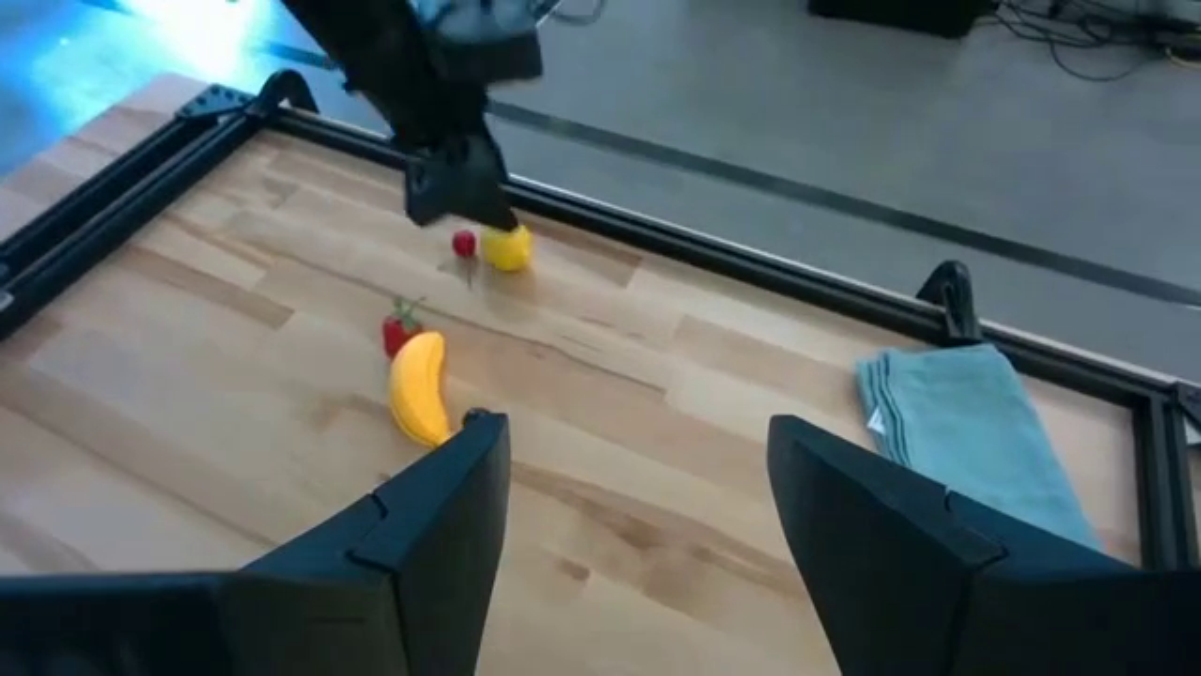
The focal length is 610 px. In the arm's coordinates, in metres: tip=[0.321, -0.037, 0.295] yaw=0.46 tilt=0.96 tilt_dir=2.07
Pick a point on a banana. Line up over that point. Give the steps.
Banana: at (415, 387)
Going straight down, the gripper lands at: (643, 661)
Offset right in the image ≈ -0.157 m
Offset up in the image ≈ 0.172 m
Image right, in the arm's axes = (cos(yaw), sin(yaw)) = (cos(0.46), sin(0.46)) = (0.896, 0.444)
Image up, in the arm's axes = (-sin(yaw), cos(yaw)) = (-0.444, 0.896)
Move = offset right × image right + offset up × image up = -0.157 × (0.896, 0.444) + 0.172 × (-0.444, 0.896) = (-0.217, 0.084) m
Goal = tip + move = (0.321, -0.037) + (-0.217, 0.084) = (0.104, 0.047) m
Length of the move = √((-0.217)² + 0.084²) = 0.233 m
Lined up before moving (within 0.02 m)? 0.233 ≥ 0.02, so no
